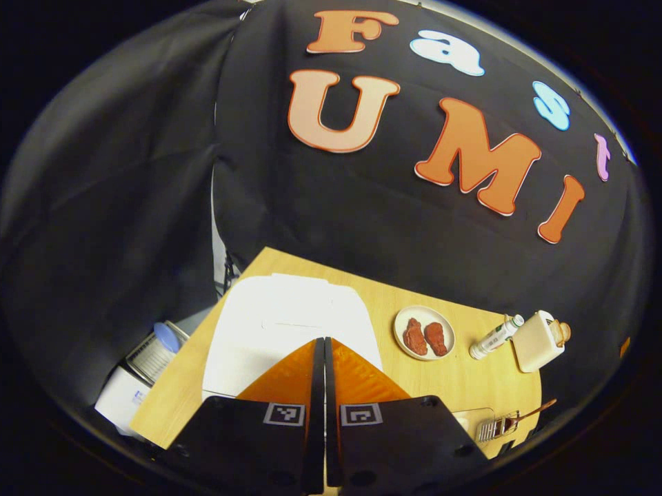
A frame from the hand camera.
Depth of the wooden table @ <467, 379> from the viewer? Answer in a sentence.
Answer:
The wooden table @ <467, 379> sits 0.397 metres from the camera.
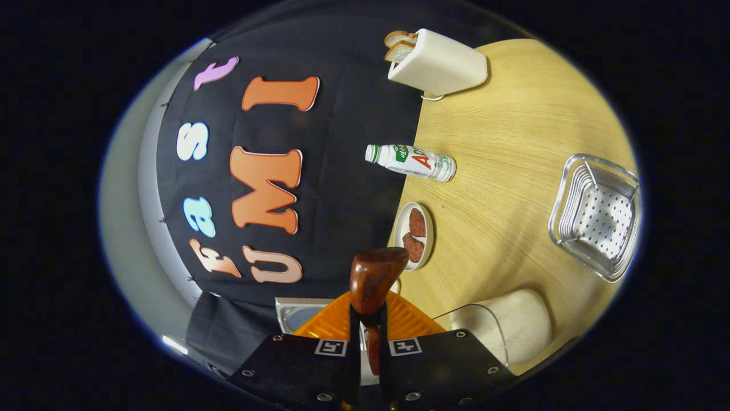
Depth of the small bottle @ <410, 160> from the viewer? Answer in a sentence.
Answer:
The small bottle @ <410, 160> sits 0.334 metres from the camera.
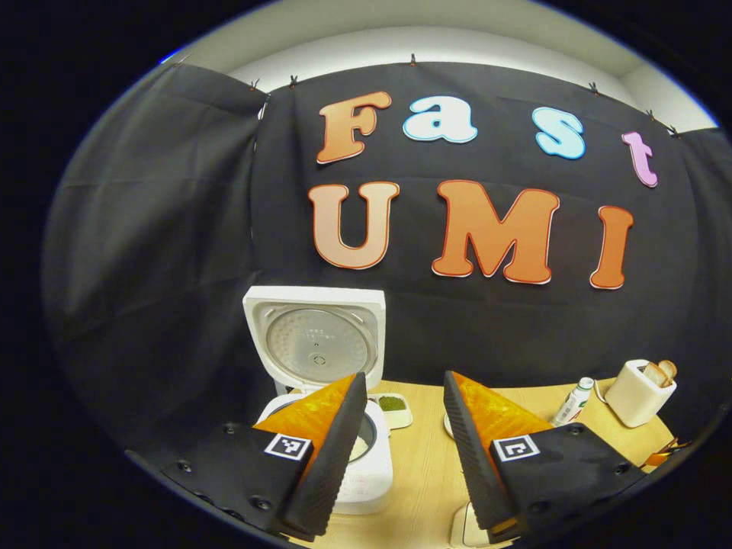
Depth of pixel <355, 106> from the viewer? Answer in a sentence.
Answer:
Pixel <355, 106> sits 0.738 metres from the camera.
